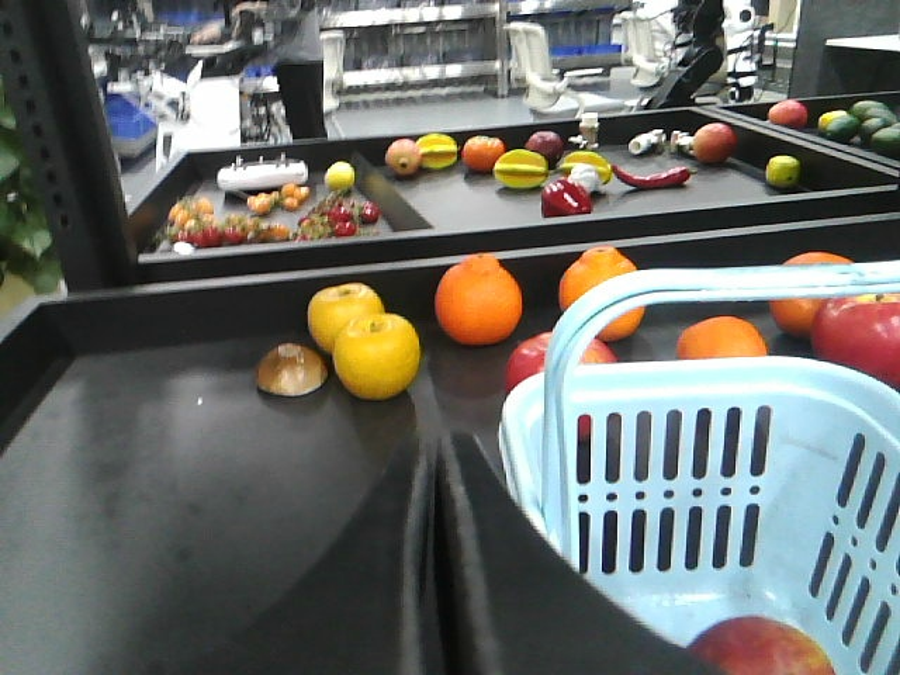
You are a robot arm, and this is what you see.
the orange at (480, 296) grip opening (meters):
0.094
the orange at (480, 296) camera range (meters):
0.722
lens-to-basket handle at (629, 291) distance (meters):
0.243
